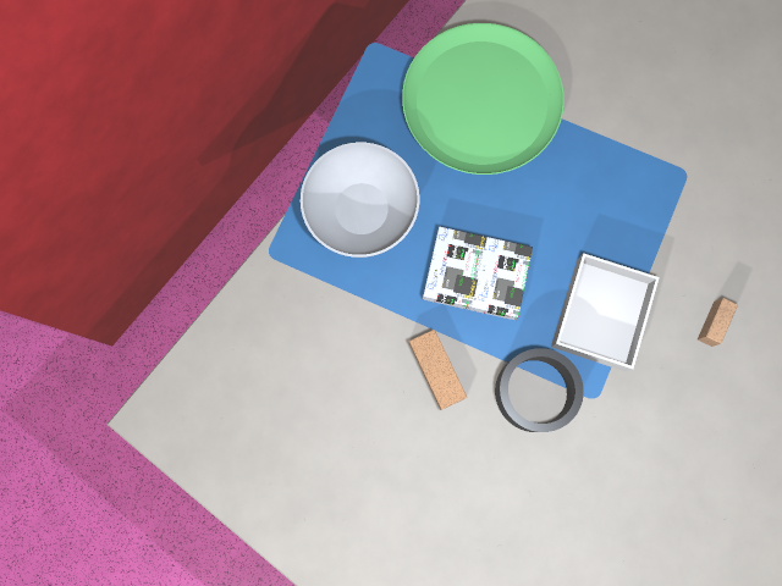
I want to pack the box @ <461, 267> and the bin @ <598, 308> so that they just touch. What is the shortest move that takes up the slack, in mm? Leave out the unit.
50

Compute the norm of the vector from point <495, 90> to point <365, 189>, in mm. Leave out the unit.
209

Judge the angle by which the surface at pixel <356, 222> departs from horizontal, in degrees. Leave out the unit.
0

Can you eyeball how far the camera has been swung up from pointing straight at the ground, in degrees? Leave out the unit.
10

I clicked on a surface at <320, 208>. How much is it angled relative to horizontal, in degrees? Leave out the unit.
41

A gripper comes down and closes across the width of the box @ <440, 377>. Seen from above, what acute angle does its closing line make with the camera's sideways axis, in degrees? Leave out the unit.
21

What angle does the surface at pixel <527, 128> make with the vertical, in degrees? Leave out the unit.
90

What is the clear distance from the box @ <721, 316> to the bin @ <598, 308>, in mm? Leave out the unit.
71

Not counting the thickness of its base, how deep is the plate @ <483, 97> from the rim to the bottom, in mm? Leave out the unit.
14

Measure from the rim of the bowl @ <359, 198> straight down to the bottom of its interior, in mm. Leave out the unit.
41

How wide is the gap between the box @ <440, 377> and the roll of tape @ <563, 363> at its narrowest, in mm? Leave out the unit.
35

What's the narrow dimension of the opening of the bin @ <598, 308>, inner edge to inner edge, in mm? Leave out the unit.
87

